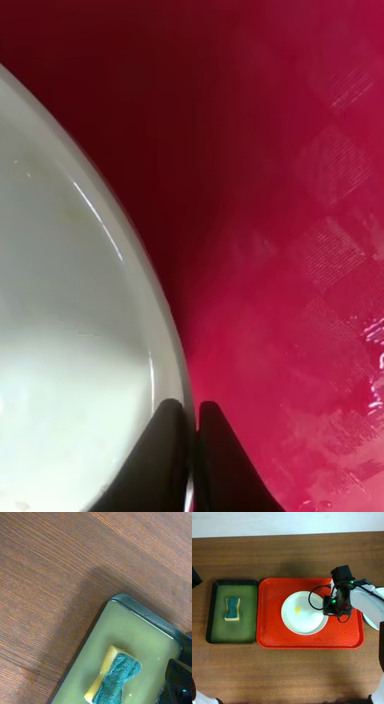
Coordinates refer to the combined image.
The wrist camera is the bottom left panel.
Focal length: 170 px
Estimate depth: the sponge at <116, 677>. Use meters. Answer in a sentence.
The depth of the sponge at <116, 677> is 0.269 meters.
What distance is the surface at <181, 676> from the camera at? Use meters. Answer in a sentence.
The surface at <181, 676> is at a depth of 0.085 meters.
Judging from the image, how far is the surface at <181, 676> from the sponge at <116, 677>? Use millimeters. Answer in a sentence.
From the surface at <181, 676> to the sponge at <116, 677> it is 199 millimeters.
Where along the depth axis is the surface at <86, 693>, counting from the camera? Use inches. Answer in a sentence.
The range from the camera to the surface at <86, 693> is 10.9 inches.
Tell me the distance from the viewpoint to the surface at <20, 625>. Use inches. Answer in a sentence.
Looking through the camera, the surface at <20, 625> is about 9.9 inches away.
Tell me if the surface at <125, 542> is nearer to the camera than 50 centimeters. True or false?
true
